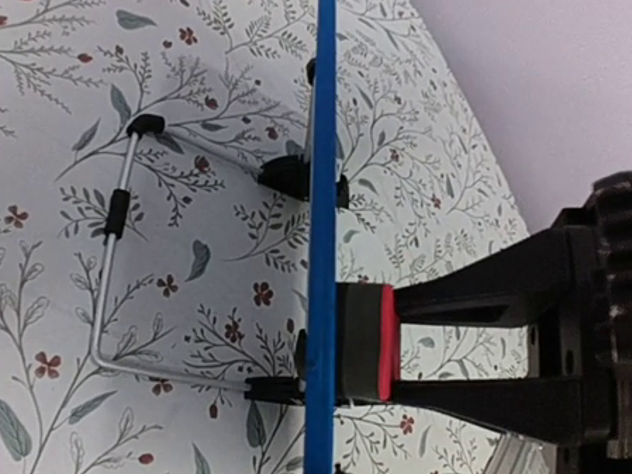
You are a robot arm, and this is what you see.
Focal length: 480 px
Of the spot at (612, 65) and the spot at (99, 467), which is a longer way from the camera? spot at (612, 65)
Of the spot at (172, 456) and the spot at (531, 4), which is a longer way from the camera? spot at (531, 4)
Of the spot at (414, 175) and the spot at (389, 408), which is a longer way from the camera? spot at (414, 175)
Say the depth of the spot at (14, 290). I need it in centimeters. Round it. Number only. 20
